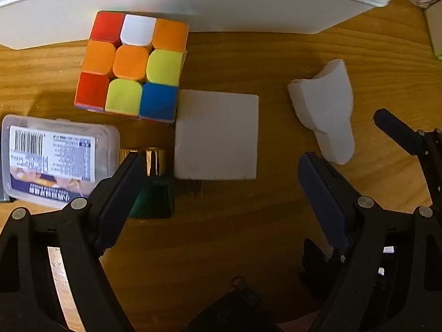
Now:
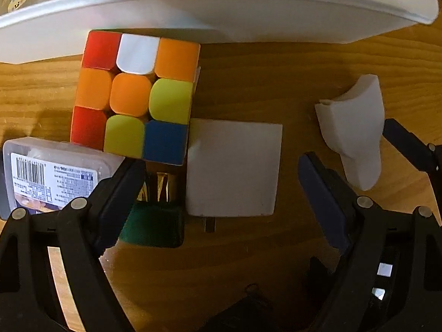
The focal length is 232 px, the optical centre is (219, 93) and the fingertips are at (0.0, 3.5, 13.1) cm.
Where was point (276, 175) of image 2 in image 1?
[255, 140]
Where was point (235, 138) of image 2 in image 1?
[217, 106]
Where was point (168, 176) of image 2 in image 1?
[158, 151]
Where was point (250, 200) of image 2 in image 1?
[233, 164]
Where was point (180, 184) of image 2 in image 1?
[169, 157]
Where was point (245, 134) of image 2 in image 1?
[226, 103]
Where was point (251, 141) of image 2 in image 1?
[231, 108]
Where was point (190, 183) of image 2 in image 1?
[178, 149]
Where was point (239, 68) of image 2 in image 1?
[221, 53]
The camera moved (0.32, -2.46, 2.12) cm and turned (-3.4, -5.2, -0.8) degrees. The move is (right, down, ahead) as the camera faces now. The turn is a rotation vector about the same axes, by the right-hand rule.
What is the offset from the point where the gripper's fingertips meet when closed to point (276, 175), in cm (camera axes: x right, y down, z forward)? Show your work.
In image 1: (255, 140)
Lens distortion: too large to triangulate
Estimated depth ≈ 12.6 cm
Right of the camera ≈ 3.3 cm
Down from the camera ≈ 4.8 cm
From the fingertips = (right, down, depth) - fingertips = (3.3, 4.8, 12.6) - (0.0, 3.5, 13.1) = (3.3, 1.3, -0.5) cm
Is that point where the fingertips would close? maybe
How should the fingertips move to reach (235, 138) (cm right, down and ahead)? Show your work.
In image 1: (217, 106)
Lens distortion: small
Corrected for the turn = (217, 106) rotated by (3.4, 5.2, 0.8) degrees = (238, 92)
Shift in y = 92 - 138 = -46 px
Pixels from centre = 92 - 93 = -1 px
Depth = (focal length × move down - pixels from centre × move ahead) / shift = (232 × (-2.46) - (-1) × 2.12) / (-46) = (-570.72 - (-2.12)) / (-46) = -568.6 / (-46) = 12.4 cm
Right of the camera = (x - centre x) × depth / focal length = (235 - 219) × 12.4 / 232 = 0.9 cm
Down from the camera = (y - centre y) × depth / focal length = (138 - 93) × 12.4 / 232 = 2.4 cm
From the fingertips = (right, down, depth) - fingertips = (0.9, 2.4, 12.4) - (0.0, 3.5, 13.1) = (0.9, -1.1, -0.7) cm
Is that point where the fingertips would close? maybe
